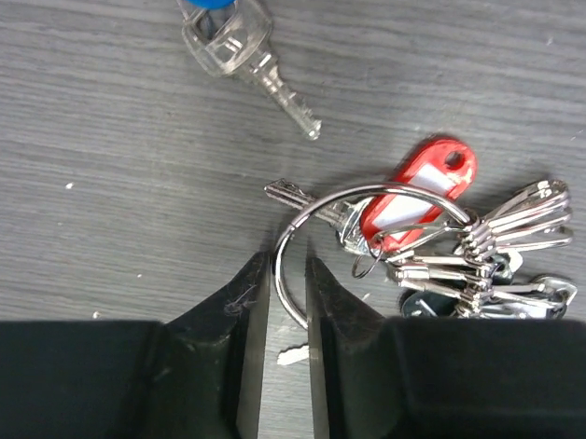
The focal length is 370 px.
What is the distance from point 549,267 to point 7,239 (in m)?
0.224

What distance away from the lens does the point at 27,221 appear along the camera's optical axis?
0.473ft

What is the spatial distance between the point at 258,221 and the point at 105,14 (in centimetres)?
8.3

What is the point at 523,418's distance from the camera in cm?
3.0

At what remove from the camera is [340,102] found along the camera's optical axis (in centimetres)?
12.0

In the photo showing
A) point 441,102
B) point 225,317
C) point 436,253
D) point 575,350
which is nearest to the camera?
point 575,350

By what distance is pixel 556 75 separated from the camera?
114 millimetres

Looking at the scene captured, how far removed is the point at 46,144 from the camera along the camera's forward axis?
0.129 m

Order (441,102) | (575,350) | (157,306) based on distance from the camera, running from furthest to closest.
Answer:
(157,306), (441,102), (575,350)

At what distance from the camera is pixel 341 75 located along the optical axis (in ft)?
0.380

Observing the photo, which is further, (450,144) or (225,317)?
(450,144)

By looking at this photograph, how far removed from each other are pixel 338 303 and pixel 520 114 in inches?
3.52

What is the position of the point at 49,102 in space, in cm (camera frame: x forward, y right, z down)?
(12.2, -8.2, -3.9)

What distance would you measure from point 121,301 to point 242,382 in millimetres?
122

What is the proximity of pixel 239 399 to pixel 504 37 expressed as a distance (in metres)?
0.122

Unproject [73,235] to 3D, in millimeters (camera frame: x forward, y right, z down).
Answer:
(147, -89, 6)

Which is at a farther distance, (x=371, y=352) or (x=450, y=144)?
(x=450, y=144)

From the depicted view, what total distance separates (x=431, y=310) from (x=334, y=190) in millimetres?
69

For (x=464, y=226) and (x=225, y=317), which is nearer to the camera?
(x=225, y=317)

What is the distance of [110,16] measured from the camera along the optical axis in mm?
109

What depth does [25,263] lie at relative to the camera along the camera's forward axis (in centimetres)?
15.4

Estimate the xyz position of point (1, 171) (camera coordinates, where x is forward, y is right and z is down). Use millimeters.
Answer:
(134, -108, -18)

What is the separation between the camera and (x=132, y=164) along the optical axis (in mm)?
132
